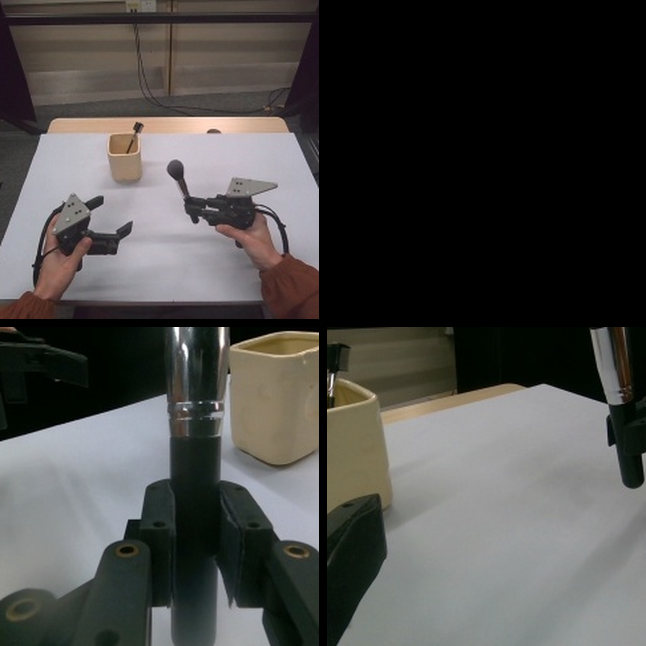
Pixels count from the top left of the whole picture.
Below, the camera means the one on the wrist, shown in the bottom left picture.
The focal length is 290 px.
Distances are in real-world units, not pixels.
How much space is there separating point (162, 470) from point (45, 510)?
0.419 ft

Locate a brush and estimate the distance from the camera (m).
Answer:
[194, 480], 0.079 m

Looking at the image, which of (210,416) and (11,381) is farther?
(11,381)

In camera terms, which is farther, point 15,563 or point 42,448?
point 42,448

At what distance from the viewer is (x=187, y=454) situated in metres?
0.077

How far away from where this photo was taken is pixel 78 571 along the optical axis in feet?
0.741

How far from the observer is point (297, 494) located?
0.831 feet

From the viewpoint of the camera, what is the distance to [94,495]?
0.304 metres

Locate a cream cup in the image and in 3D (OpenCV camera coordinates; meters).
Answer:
[285,393], at (0.106, -0.078, 0.240)

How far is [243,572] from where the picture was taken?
0.226 ft

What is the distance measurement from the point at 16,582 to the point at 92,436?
0.816ft

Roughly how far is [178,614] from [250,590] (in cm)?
3.0

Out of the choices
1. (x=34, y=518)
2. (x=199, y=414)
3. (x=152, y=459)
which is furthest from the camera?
(x=152, y=459)

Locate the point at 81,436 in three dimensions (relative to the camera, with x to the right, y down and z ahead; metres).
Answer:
(-0.115, -0.074, 0.435)

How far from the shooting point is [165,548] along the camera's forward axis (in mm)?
66

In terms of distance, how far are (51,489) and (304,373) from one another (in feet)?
0.897

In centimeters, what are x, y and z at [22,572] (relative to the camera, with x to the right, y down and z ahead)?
(-10.9, 6.8, 23.4)

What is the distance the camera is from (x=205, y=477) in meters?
0.079

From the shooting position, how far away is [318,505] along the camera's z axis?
0.238 metres
